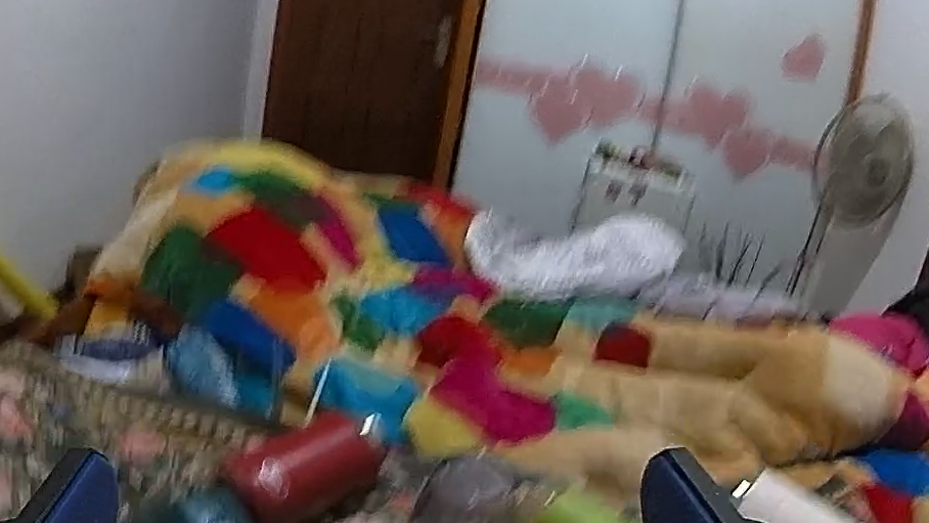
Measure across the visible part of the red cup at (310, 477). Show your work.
True size ≈ 6.0 cm
Opposite edges: (284, 430), (327, 508)
Size in pixels = √((327 − 284)² + (508 − 430)²) = 89 px
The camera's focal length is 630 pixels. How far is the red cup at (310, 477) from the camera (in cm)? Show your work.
Depth = focal length × true size / size in pixels = 630 × 6.0 / 89 = 42.5 cm
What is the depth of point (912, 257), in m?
1.417
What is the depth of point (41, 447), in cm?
48.6
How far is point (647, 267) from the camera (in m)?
0.991
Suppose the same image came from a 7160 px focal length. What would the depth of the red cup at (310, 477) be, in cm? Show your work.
Depth = focal length × true size / size in pixels = 7160 × 6.0 / 89 = 482.7 cm
